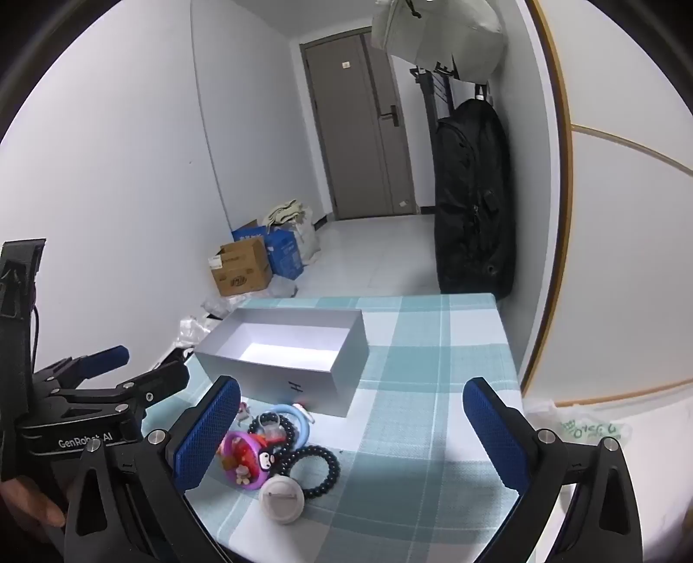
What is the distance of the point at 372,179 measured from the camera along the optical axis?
2.377 meters

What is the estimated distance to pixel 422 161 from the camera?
7.039 ft

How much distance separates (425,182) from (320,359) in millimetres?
2366

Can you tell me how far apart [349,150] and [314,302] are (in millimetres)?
2325

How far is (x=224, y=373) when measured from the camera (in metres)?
0.267

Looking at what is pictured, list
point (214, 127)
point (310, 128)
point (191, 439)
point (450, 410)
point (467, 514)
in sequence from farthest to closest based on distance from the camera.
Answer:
point (310, 128), point (214, 127), point (450, 410), point (467, 514), point (191, 439)

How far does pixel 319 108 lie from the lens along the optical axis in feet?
6.872

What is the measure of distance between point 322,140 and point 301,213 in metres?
1.196

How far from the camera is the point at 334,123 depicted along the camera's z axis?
7.058 ft

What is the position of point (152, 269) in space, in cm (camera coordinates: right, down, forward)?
(-86.8, -13.7, 91.5)

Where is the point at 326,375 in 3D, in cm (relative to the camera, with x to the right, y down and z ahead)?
(-2.2, 6.2, 21.3)

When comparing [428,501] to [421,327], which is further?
[421,327]

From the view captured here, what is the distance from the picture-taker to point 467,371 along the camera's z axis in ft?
0.840

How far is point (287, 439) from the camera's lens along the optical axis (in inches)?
8.18

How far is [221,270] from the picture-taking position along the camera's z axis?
1.179 metres

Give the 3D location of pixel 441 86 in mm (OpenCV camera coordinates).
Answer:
(475, -1152, 1038)

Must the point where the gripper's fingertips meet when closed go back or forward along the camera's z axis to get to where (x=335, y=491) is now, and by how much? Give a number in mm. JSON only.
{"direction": "forward", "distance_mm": 43}

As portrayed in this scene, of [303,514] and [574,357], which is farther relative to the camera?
[574,357]

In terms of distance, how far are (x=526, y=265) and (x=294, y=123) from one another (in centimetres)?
232.4

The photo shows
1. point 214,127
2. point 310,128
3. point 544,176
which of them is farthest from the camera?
point 310,128

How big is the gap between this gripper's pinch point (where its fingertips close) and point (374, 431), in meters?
0.123

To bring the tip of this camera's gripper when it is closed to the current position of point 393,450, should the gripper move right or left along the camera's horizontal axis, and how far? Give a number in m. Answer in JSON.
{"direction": "right", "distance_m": 0.033}

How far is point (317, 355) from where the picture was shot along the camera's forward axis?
32.7cm

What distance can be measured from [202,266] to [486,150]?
1297 millimetres

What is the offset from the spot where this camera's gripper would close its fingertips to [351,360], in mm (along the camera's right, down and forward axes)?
(-3, 22, 126)

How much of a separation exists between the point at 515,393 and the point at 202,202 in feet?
4.785

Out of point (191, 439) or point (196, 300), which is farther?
point (196, 300)
